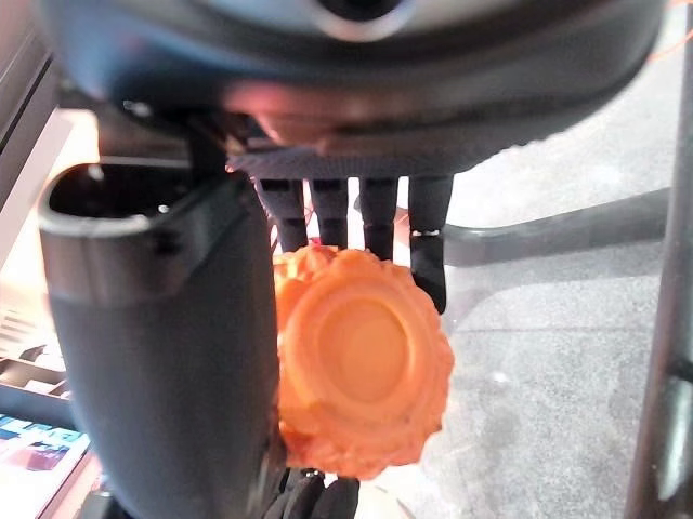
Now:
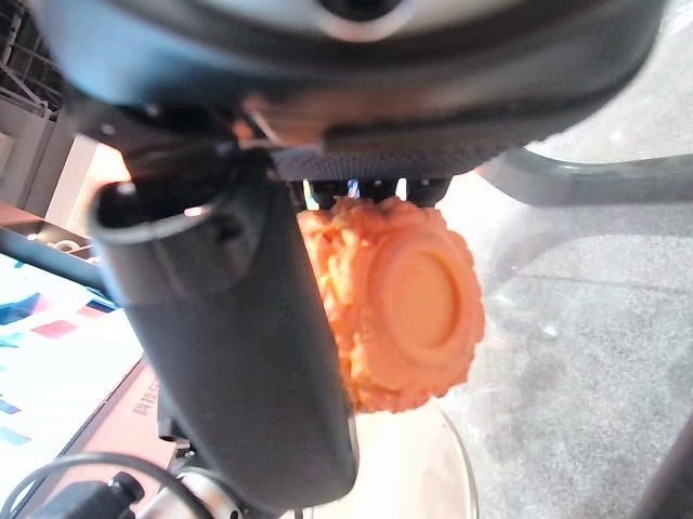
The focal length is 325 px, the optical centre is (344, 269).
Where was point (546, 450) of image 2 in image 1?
[521, 514]
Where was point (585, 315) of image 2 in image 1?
[523, 362]
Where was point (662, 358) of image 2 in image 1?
[598, 394]
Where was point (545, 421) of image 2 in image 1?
[513, 481]
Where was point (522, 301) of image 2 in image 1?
[466, 356]
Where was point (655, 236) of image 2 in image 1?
[562, 282]
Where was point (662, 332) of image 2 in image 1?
[591, 369]
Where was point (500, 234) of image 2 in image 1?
hidden
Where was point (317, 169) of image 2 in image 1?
on the gripper
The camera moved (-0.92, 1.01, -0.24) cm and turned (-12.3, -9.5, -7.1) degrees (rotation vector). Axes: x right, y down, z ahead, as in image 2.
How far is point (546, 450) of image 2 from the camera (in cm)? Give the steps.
Same point in image 1: (521, 514)
Lens distortion: small
Corrected for the turn = (521, 514) rotated by (12.3, 9.5, 7.1) degrees = (539, 457)
Parallax in x = 539 - 546 = -7 px, too small to triangulate
Depth by eye ≈ 48.8 cm
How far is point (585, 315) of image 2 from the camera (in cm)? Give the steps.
Same point in image 1: (523, 362)
Lens distortion: small
Corrected for the turn = (523, 362) rotated by (12.3, 9.5, 7.1) degrees = (580, 322)
Parallax in y = 322 - 315 = 7 px, too small to triangulate
Depth by eye ≈ 51.0 cm
